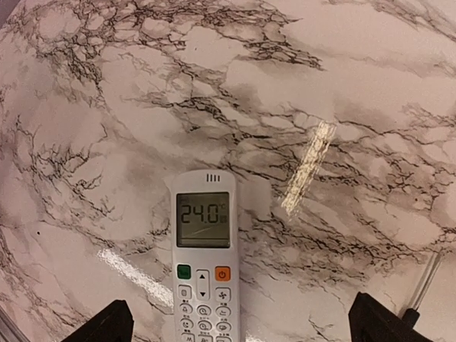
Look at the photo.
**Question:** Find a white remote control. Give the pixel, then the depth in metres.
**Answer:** (201, 268), 0.165m

